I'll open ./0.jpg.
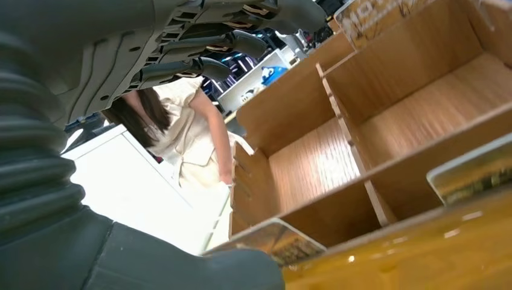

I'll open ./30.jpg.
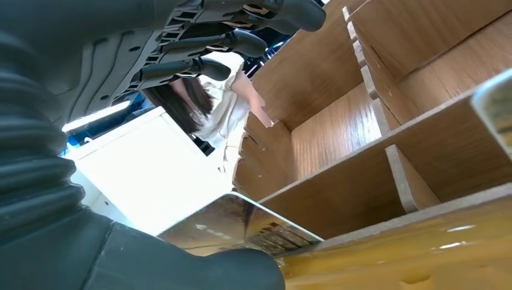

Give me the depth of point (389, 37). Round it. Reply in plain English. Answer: The depth of point (389, 37) is 18 cm.
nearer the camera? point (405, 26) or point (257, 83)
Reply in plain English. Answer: Out of point (405, 26) and point (257, 83), closest to the camera is point (405, 26).
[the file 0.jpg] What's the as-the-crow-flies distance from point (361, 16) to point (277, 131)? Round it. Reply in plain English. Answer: Between point (361, 16) and point (277, 131), the distance is 13 cm.
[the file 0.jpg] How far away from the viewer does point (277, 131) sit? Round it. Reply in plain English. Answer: Relative to the camera, point (277, 131) sits at a depth of 28 cm.
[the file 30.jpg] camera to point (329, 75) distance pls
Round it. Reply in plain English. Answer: From the lens, point (329, 75) is about 23 cm away.
